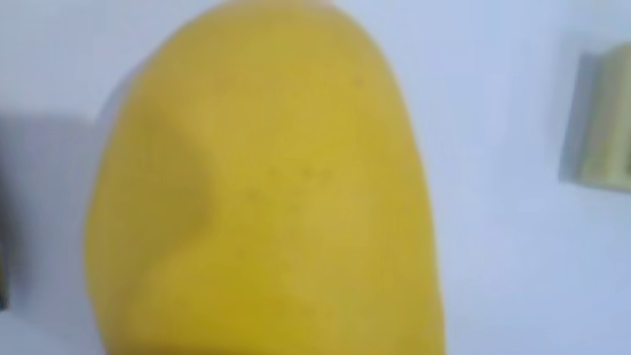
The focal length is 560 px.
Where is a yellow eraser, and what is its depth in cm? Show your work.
Position in the image: (606, 159)
Opposite edges: (605, 56), (605, 186)
Apparent size = 186 - 56 = 130 px
Physical size ≈ 3.0 cm
Distance from the camera = focal length · physical size / apparent size = 560 · 3.0 / 130 = 12.9 cm
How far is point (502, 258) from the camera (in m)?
0.138
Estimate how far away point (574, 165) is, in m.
0.136
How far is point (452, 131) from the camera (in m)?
0.135
